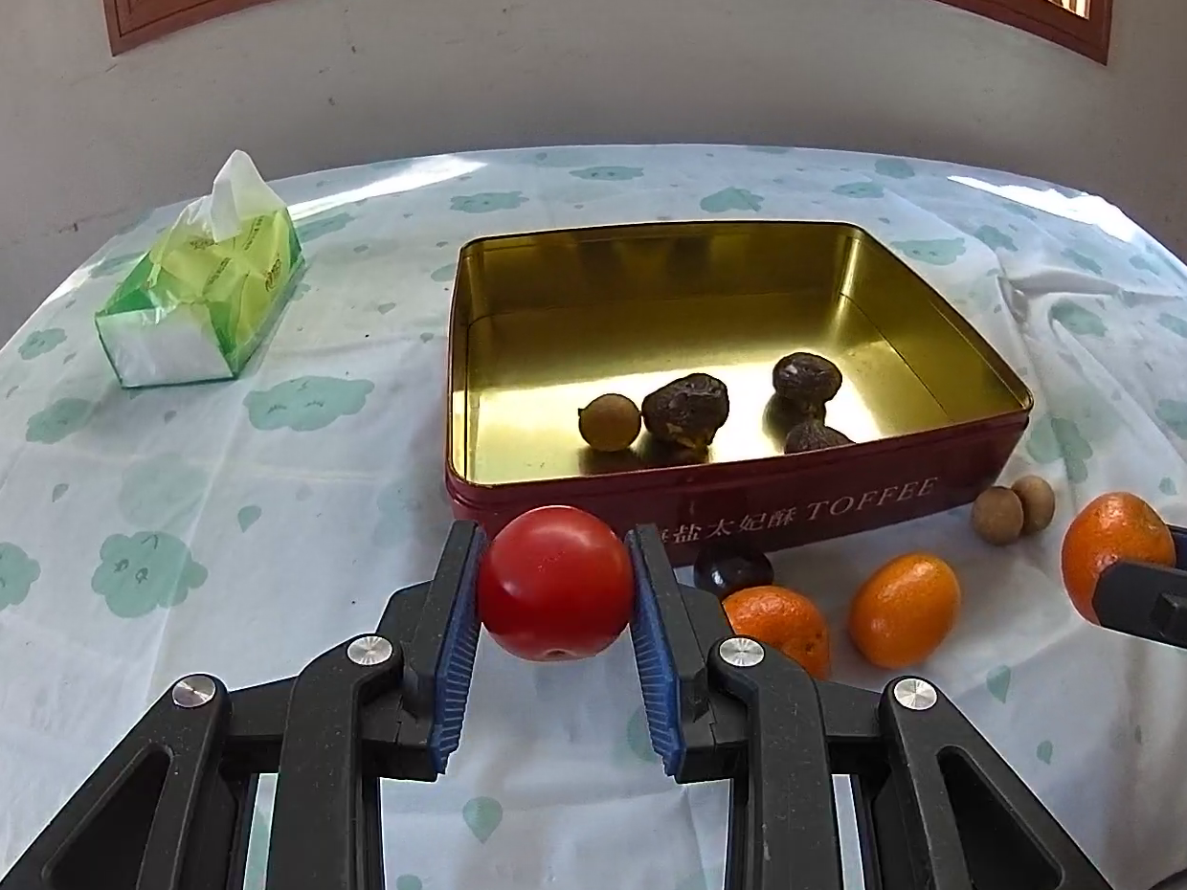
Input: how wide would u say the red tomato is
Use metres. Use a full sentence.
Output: The red tomato is roughly 0.03 m across.
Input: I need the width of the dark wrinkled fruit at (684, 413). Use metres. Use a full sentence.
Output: The span of the dark wrinkled fruit at (684, 413) from edge to edge is 0.03 m.
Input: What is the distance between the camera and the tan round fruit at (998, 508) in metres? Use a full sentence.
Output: The range from the camera to the tan round fruit at (998, 508) is 0.18 m.
